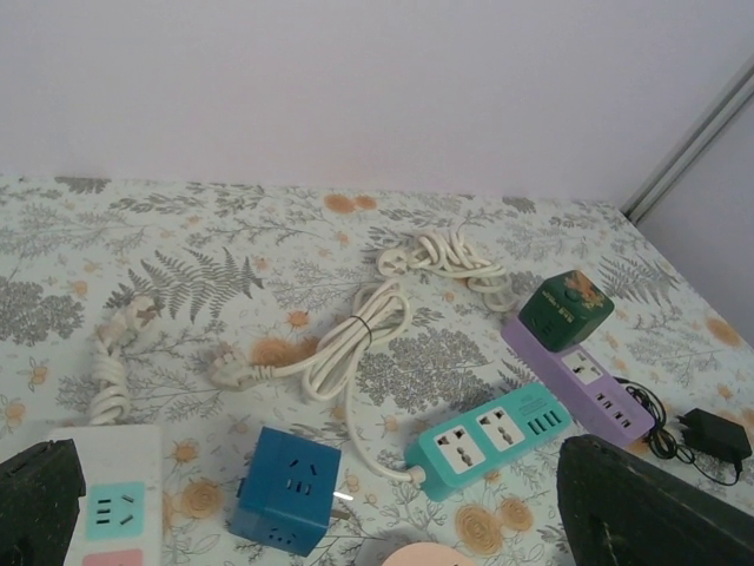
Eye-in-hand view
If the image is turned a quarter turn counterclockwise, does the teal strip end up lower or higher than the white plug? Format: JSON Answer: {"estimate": "higher"}
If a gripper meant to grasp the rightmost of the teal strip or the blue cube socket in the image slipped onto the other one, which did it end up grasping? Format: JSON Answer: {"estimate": "the blue cube socket"}
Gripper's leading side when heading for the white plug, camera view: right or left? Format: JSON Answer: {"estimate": "left"}
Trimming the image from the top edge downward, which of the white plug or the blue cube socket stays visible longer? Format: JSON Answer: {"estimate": "the blue cube socket"}
